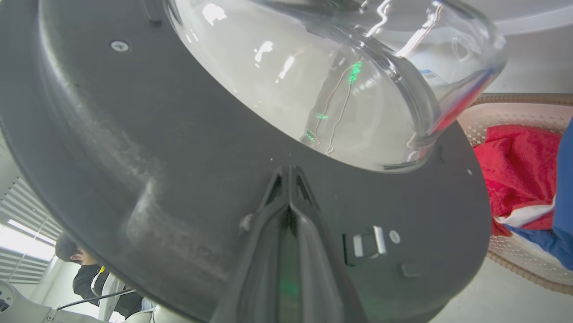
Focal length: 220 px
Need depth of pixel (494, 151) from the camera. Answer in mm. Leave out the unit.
375
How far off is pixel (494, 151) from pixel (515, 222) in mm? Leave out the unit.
121
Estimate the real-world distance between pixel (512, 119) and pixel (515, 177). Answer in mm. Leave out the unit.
109
